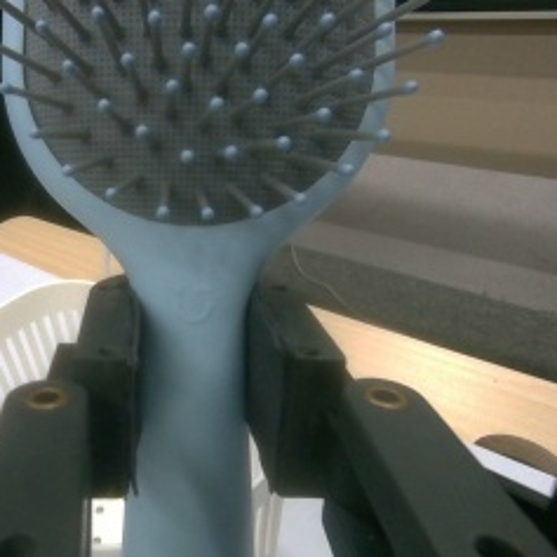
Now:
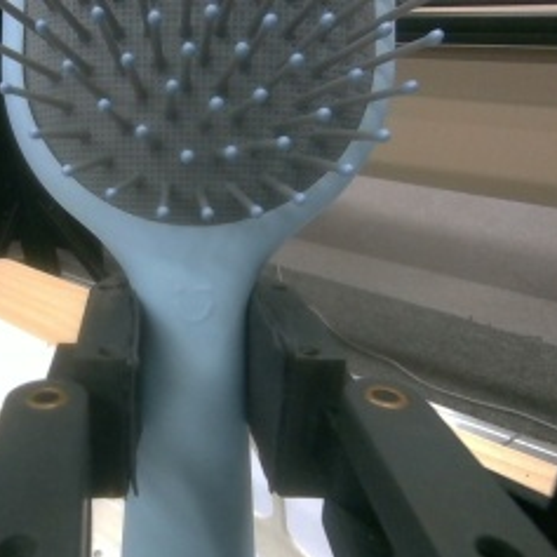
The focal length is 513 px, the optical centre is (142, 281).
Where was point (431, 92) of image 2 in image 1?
[445, 68]
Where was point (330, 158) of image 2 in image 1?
on the gripper
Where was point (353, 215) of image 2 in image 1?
[369, 195]
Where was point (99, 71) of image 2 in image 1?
moved
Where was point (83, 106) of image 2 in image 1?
moved
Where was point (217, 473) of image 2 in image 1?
moved
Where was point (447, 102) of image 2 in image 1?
[461, 77]
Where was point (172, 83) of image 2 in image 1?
moved
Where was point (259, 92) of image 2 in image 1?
moved
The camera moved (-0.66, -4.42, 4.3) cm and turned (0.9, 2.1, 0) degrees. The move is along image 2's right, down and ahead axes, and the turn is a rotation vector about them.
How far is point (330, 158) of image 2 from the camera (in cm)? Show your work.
In image 1: it moves with the camera, so can't triangulate
Estimated depth ≈ 8.6 cm
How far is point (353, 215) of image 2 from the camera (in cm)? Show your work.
In image 1: (369, 195)
Lens distortion: small
With the camera's turn undone = (369, 195) rotated by (-0.9, -2.1, 0) degrees = (346, 205)
Disparity in y = 205 − 215 = -10 px
Pixels from centre = 205 − 281 = -76 px
Depth = (focal length × move down − pixels from centre × move ahead) ÷ disparity = (513 × (-4.42) − (-76) × 4.3) ÷ (-10) = (-2267.46 − (-326.8)) ÷ (-10) = -1940.66 ÷ (-10) = 194.1 cm
